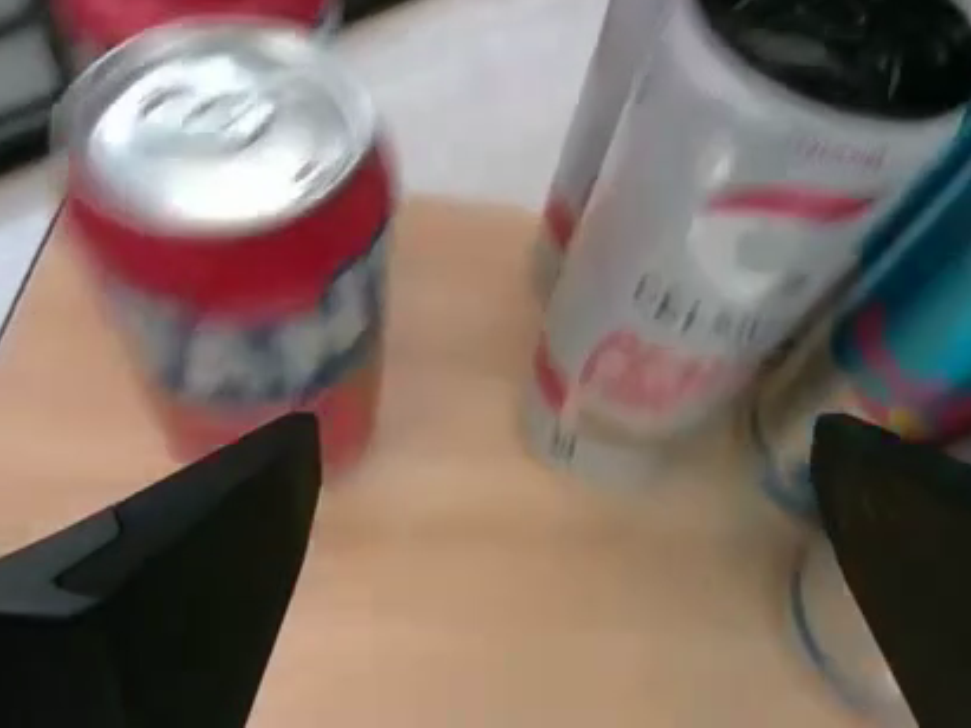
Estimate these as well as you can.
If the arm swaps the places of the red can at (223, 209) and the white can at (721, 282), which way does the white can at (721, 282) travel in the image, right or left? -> left
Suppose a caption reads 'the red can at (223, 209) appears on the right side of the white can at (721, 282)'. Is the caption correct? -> no
